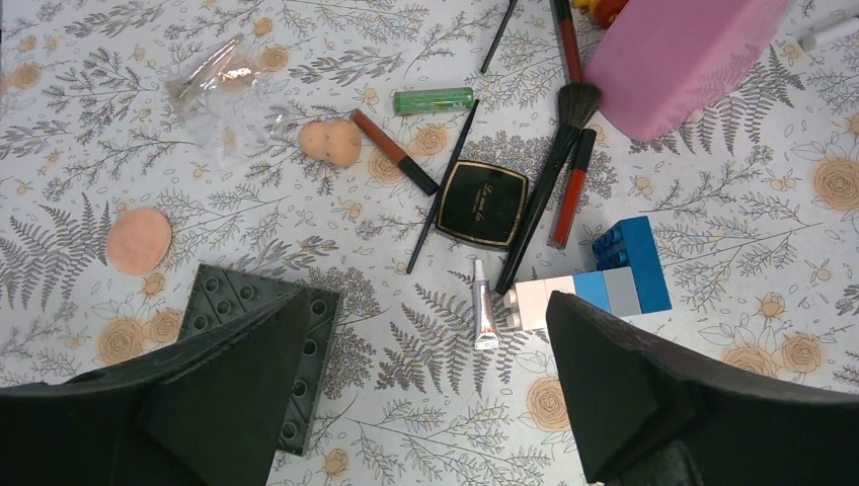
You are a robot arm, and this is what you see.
**Question:** Looking through the wrist camera, on which side of the gripper would you find the black square compact: right or left?
**Answer:** Right.

**Question:** If the screen darkens row by row starting at the top, which of the green tube or the black square compact goes dark first?
**Answer:** The green tube.

**Question:** If I rotate the picture 270 degrees clockwise, is the gripper above or below the black square compact?
**Answer:** Below.

